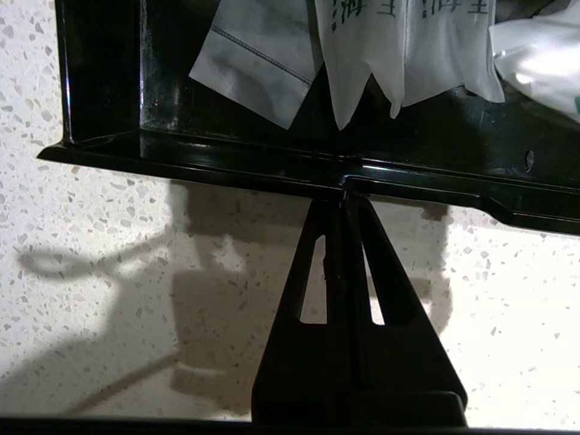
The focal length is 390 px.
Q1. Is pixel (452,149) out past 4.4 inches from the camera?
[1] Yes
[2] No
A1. [1]

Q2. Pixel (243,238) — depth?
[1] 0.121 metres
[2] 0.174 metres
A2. [2]

